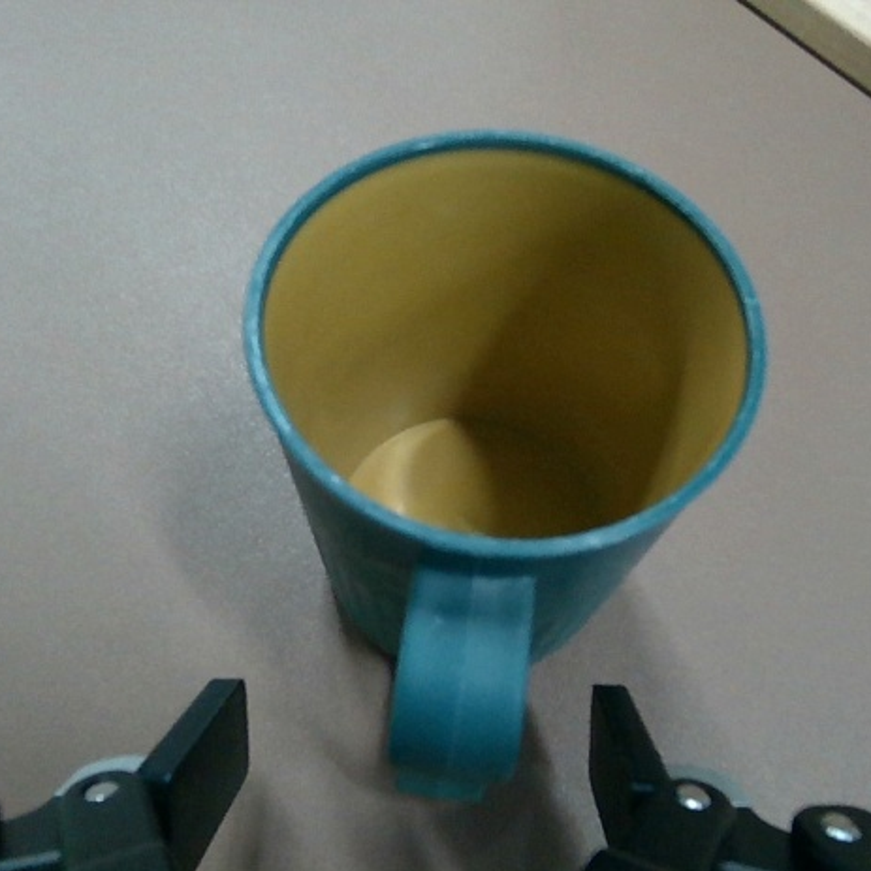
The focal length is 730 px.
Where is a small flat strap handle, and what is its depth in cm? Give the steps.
Pixel: (459, 680)
Edges: (394, 679), (525, 691)
Size in the image = √((525 - 394)² + (691 - 679)²) = 132 px
True size ≈ 1.8 cm
Depth = focal length · true size / size in the image = 730 · 1.8 / 132 = 10.0 cm
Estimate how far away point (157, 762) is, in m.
0.120
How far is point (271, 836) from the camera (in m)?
0.162
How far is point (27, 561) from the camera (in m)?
0.187
